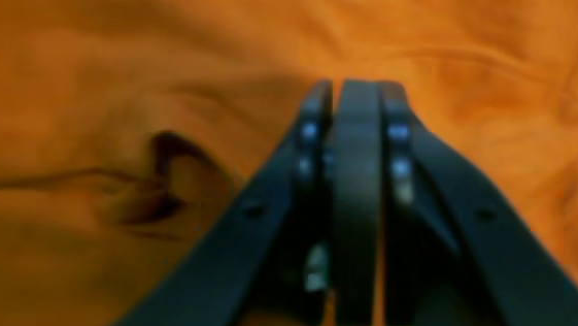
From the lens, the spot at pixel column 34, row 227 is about 20cm away.
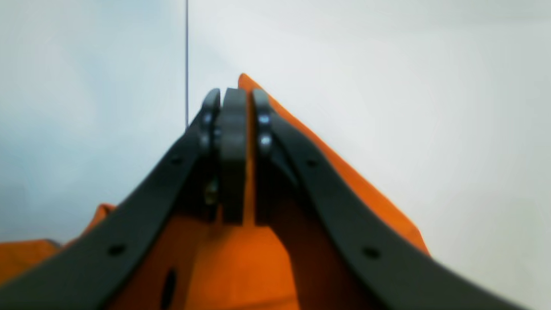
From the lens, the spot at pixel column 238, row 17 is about 17cm away.
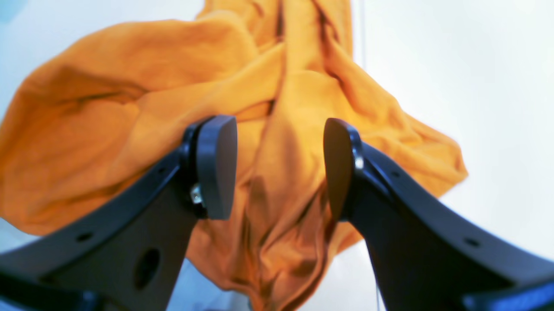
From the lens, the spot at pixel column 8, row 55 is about 28cm away.
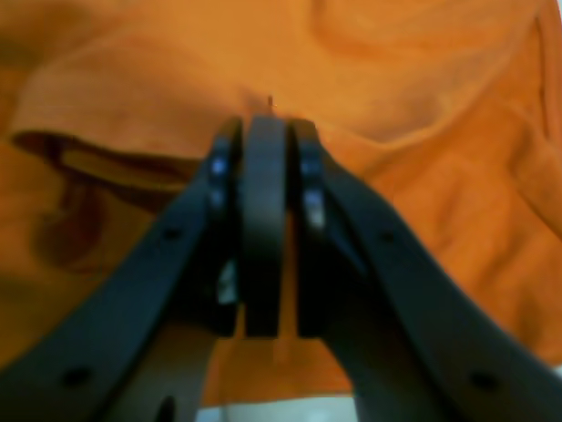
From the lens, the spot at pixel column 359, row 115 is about 17cm away.
